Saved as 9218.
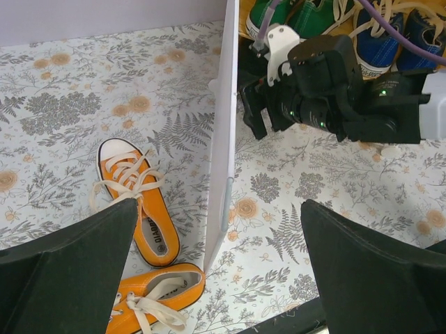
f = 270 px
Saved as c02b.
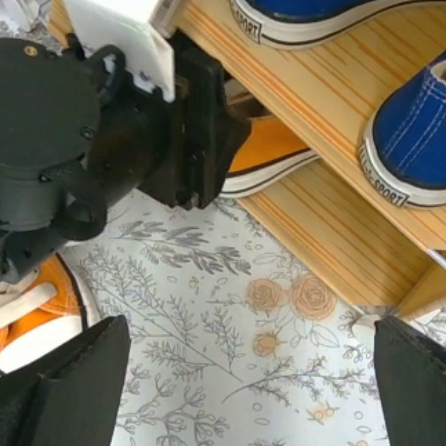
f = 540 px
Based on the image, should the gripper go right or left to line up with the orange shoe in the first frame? left
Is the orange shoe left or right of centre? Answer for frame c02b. left
